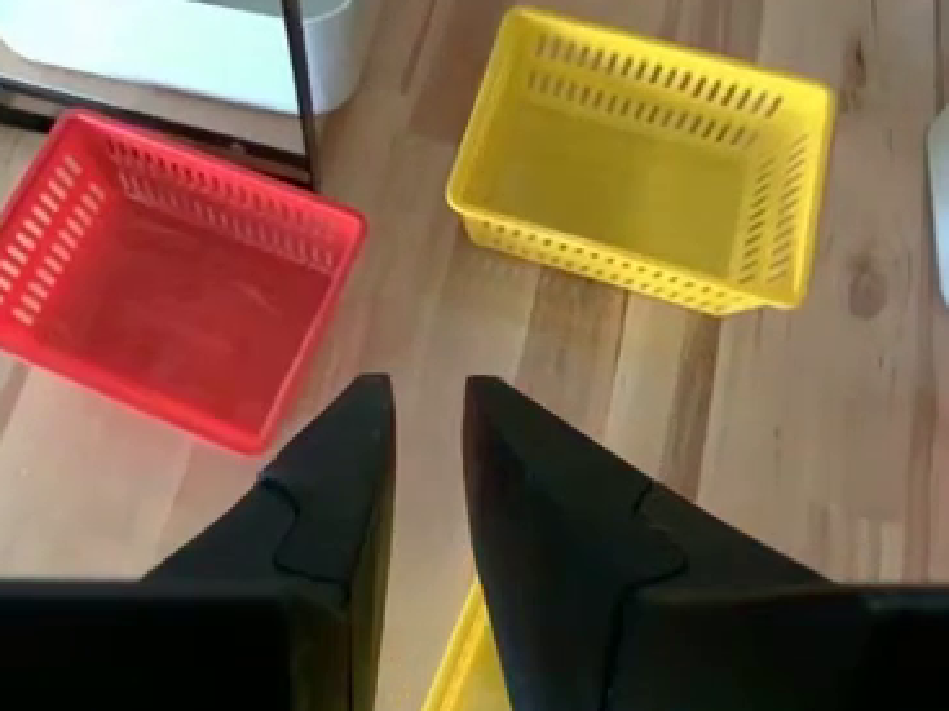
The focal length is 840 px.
If this image were split down the middle into two tiles, which tile would hold the part of the yellow basket located at (637, 174), right or left? right
If you cut the picture in two and binned the half with the red basket located at (156, 277), which half, right or left, did you bin? left
